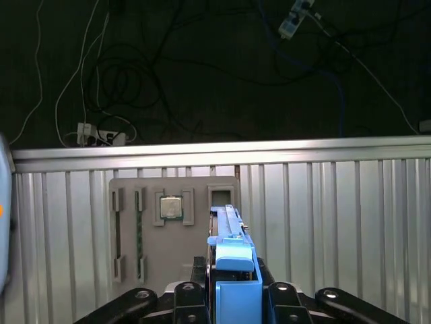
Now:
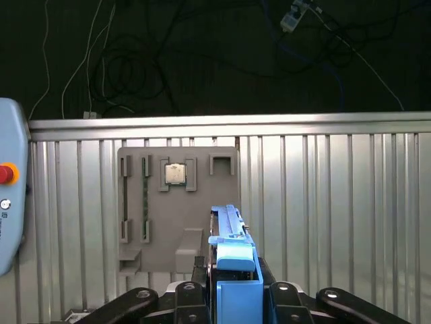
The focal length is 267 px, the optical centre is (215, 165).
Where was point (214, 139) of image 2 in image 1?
[212, 168]
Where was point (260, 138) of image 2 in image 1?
[262, 167]
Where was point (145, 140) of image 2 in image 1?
[139, 169]
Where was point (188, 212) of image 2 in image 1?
[185, 247]
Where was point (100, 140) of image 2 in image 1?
[90, 171]
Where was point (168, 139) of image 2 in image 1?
[163, 169]
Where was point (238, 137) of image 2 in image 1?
[237, 165]
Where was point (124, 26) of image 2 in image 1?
[119, 34]
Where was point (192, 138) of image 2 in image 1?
[189, 167]
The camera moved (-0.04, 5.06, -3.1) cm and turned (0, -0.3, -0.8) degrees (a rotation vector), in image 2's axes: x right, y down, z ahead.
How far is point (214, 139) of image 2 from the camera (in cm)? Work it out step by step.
Same point in image 1: (212, 168)
Lens distortion: small
Without the rotation = (212, 168) rotated by (0, 0.3, 0.8) degrees = (213, 168)
Shift in y = 168 - 139 = 29 px
Pixels from centre = 168 - 165 = 3 px
Depth = (focal length · move down - pixels from centre · move ahead) / shift = (267 · 5.06 - 3 · (-3.1)) / 29 = (1351.02 - (-9.3)) / 29 = 1360.32 / 29 = 46.9 cm
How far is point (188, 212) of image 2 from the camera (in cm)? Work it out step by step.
Same point in image 1: (185, 247)
Lens distortion: small
Without the rotation = (185, 247) rotated by (0, 0.3, 0.8) degrees = (185, 247)
Shift in y = 247 - 212 = 35 px
Pixels from centre = 247 - 165 = 82 px
Depth = (focal length · move down - pixels from centre · move ahead) / shift = (267 · 5.06 - 82 · (-3.1)) / 35 = (1351.02 - (-254.2)) / 35 = 1605.22 / 35 = 45.9 cm
